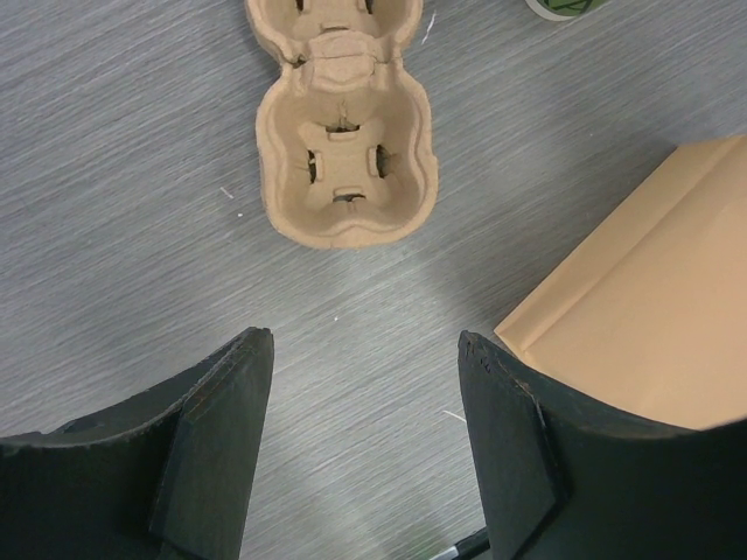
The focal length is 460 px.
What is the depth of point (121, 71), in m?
0.304
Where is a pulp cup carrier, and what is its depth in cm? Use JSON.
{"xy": [341, 153], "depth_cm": 30.5}
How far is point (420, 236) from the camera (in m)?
0.343
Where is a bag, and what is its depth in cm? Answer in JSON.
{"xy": [654, 328], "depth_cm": 23.4}
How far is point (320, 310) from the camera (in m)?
0.341
